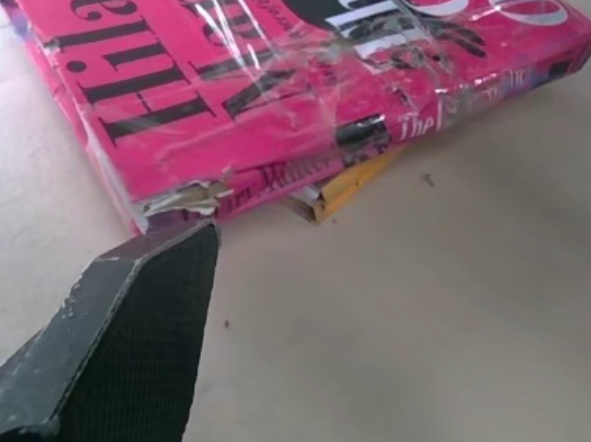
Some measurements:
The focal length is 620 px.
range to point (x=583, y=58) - 11 inches
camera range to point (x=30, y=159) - 10 inches
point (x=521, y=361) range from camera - 8 inches
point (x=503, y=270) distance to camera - 9 inches
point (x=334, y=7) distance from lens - 10 inches
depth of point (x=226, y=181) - 8 inches
